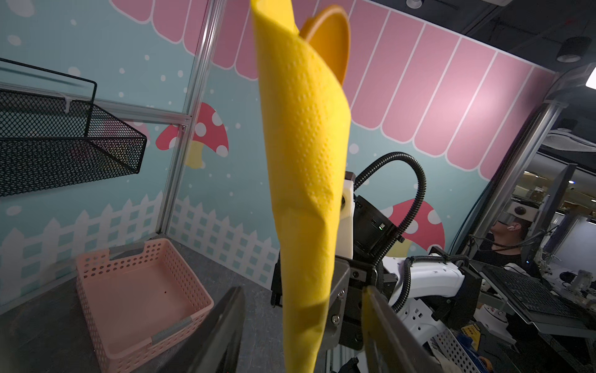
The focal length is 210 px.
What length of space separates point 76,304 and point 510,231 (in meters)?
1.150

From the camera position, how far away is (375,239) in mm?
270

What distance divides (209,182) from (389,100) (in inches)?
26.76

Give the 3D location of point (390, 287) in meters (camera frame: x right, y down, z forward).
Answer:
(0.135, 0.153, 0.316)

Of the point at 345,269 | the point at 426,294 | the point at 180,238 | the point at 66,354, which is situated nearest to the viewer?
the point at 345,269

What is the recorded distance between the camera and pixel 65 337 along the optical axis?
431 millimetres

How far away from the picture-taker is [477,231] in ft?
2.063

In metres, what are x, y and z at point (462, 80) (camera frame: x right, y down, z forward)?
(0.461, -0.267, 0.599)

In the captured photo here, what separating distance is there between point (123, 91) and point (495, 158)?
1.048 meters

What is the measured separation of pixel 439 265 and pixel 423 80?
0.490 m

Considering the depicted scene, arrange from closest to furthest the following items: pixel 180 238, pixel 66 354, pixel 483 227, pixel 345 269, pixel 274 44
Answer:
pixel 274 44 < pixel 345 269 < pixel 66 354 < pixel 483 227 < pixel 180 238

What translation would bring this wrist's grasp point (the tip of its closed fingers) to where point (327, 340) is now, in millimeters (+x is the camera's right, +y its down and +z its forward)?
(21, 67, 71)

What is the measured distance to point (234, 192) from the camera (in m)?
0.781

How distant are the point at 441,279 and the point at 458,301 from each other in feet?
0.236

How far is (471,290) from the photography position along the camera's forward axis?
0.386 metres

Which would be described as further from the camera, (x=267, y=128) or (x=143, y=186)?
(x=143, y=186)

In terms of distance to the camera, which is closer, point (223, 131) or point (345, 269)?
point (345, 269)

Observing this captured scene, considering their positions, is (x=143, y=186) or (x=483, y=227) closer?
(x=483, y=227)

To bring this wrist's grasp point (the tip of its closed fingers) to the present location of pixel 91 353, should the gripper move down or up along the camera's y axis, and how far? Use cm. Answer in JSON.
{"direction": "down", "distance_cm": 27.9}

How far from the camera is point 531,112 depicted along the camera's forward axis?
58.6cm

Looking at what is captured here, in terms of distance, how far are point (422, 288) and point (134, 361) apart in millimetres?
564

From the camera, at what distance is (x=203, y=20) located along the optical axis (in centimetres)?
67.7

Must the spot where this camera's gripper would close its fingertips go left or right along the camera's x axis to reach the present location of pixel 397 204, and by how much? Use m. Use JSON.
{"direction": "right", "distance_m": 0.314}

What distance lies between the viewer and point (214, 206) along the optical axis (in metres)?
0.806

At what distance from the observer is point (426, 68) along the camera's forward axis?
60.8cm

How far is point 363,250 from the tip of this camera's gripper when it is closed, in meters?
0.197

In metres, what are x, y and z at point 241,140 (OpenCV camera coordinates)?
(-0.216, -0.132, 0.746)
